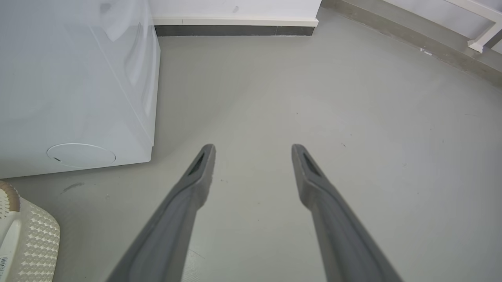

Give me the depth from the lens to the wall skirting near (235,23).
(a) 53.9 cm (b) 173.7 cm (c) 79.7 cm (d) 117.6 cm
c
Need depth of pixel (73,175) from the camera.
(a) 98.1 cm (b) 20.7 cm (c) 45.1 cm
c
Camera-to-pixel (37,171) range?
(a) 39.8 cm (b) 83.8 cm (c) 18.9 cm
a
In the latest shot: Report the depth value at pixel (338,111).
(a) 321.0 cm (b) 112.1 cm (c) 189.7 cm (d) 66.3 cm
d
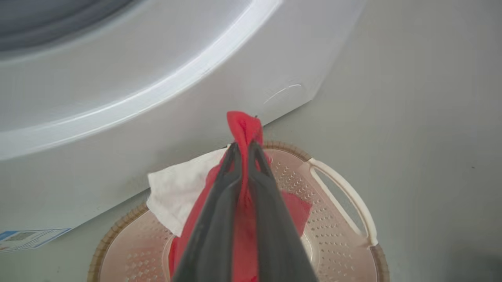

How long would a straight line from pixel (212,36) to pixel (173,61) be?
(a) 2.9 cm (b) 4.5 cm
b
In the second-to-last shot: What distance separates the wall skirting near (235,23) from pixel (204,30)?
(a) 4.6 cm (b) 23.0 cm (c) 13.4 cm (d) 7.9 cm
c
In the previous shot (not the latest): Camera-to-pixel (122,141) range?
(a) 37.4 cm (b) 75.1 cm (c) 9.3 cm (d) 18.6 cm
a
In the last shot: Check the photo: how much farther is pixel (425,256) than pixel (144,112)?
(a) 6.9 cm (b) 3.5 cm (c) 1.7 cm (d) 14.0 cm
d
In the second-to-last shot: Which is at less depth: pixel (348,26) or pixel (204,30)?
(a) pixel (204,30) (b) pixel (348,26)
a
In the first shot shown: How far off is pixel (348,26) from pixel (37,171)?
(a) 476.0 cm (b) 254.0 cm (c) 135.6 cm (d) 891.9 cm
c
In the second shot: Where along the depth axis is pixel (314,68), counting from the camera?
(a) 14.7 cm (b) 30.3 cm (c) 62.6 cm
b
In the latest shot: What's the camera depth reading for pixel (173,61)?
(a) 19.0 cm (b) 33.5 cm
a
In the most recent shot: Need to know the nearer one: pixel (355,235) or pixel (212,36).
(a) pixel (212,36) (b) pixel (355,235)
a
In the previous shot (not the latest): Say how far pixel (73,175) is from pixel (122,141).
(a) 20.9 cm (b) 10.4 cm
a
